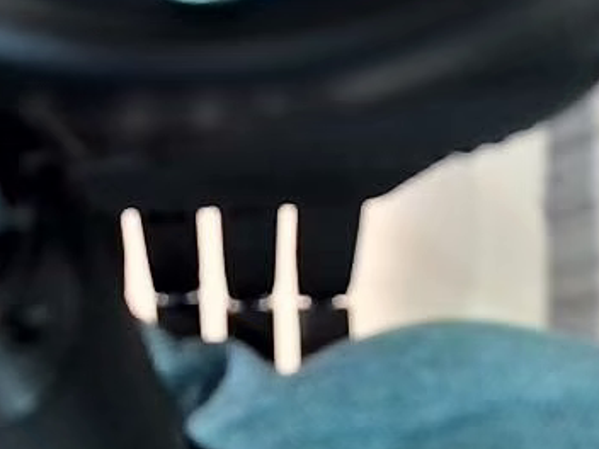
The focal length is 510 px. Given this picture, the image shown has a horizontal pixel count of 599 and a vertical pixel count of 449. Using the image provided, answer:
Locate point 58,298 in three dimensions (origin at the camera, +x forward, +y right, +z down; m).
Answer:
(0.058, -0.029, 0.009)

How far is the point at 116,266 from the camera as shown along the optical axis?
72mm

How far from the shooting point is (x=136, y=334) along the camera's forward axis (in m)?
0.071

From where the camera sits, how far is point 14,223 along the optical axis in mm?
57

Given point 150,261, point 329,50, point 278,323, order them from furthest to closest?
point 278,323 → point 150,261 → point 329,50

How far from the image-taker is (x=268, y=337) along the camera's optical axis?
128 mm

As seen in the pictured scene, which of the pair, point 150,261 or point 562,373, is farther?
point 150,261

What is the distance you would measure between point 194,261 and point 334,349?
0.137ft

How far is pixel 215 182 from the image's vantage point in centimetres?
6.7

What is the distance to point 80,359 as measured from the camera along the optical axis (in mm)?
59

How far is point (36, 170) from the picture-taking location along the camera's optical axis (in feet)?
0.195

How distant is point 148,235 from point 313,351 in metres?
0.050

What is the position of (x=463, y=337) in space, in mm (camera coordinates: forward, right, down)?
(94, 29, 20)

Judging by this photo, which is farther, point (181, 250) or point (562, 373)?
point (181, 250)

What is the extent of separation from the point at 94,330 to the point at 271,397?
4.2 cm

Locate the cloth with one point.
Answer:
[424, 446]

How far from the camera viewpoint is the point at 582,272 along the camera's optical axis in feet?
1.974

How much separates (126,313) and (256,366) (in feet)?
0.135
